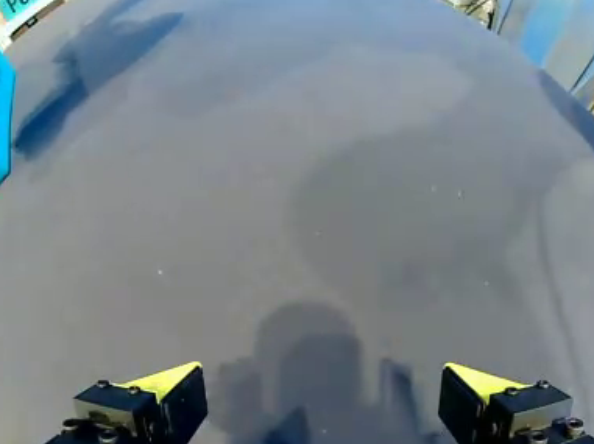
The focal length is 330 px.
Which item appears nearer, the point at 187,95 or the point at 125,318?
the point at 125,318

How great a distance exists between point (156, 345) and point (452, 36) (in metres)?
0.463

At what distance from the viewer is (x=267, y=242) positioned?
0.778 ft

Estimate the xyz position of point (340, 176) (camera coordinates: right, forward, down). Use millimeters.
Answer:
(34, 256, -36)

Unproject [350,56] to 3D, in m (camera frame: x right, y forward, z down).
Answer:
(0.054, 0.324, -0.181)

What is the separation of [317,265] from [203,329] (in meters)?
0.091

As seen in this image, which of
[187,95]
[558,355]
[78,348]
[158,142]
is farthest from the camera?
[187,95]

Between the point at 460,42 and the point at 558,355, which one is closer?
the point at 558,355

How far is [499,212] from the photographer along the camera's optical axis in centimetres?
23.3

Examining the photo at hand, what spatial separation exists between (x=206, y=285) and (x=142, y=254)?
0.063m

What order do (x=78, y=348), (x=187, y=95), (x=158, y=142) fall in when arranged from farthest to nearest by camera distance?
(x=187, y=95) > (x=158, y=142) > (x=78, y=348)

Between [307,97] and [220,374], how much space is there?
0.248 m

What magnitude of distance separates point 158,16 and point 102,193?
1.101 feet

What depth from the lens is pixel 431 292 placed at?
21.1cm

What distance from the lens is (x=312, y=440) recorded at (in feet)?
0.577

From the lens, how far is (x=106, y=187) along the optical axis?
273 mm

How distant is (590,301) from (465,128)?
0.646 ft

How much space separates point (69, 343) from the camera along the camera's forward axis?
0.212 meters

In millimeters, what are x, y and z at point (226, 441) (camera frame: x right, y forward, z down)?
(-49, 178, 142)

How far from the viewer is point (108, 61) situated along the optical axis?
0.374 meters

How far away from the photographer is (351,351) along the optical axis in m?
0.199

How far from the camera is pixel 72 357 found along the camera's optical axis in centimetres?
20.7

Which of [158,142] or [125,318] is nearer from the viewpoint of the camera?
[125,318]
